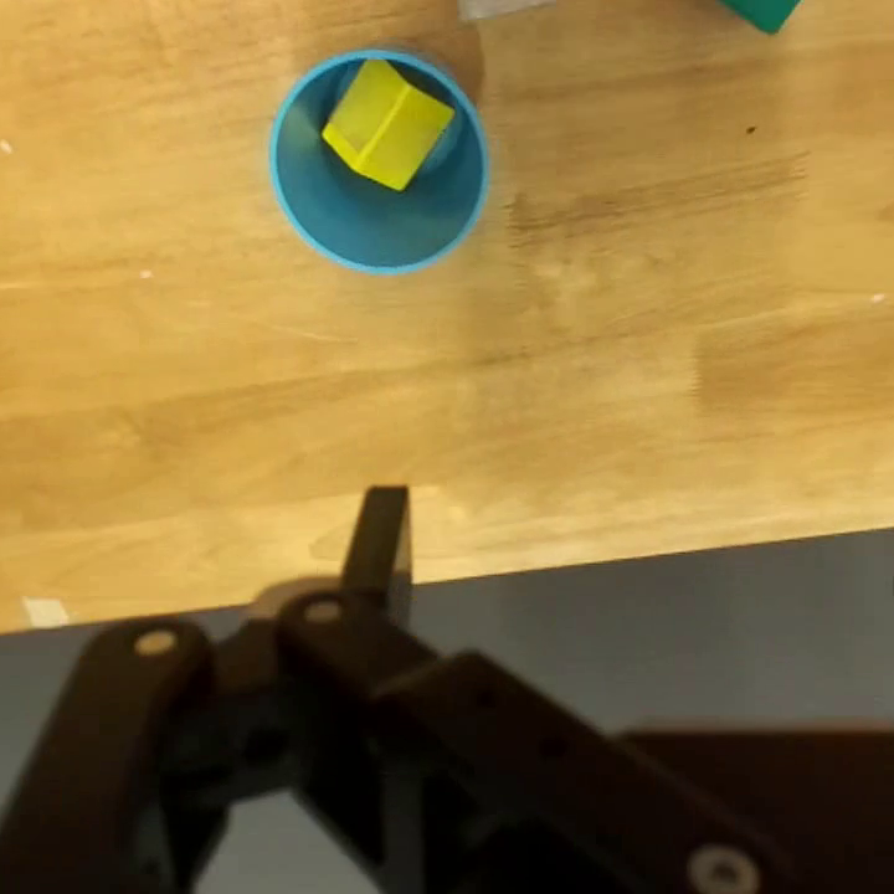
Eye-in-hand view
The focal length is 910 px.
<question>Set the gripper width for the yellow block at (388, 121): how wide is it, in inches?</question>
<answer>My estimate is 1.6 in.</answer>
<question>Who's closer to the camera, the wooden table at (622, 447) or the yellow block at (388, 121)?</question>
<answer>Looks like the yellow block.</answer>
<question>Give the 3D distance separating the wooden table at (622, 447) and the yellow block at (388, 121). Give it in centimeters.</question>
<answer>Estimated: 20.8 cm.</answer>
